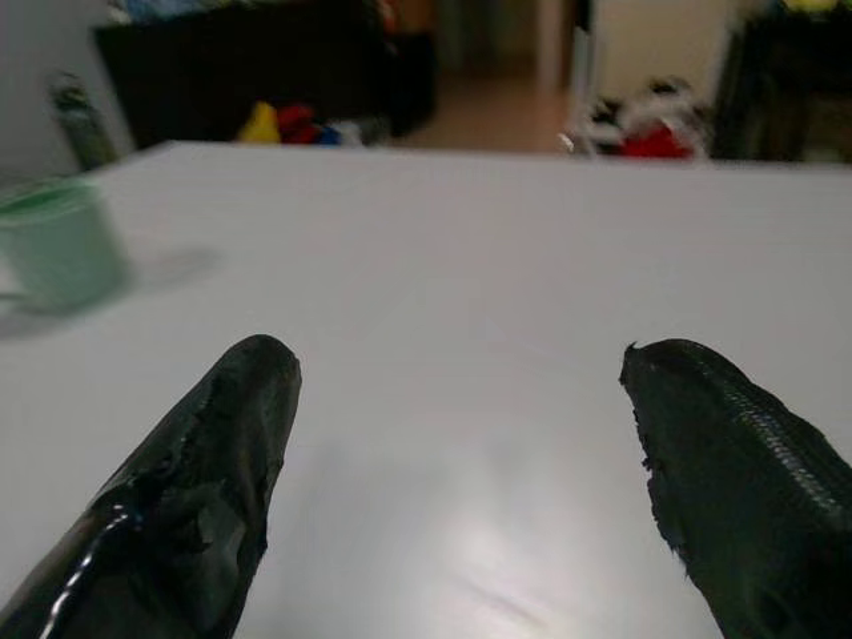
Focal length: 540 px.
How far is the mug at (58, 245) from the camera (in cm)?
42.0
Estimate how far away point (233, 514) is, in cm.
7.0
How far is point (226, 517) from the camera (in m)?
0.069
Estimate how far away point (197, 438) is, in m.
0.067
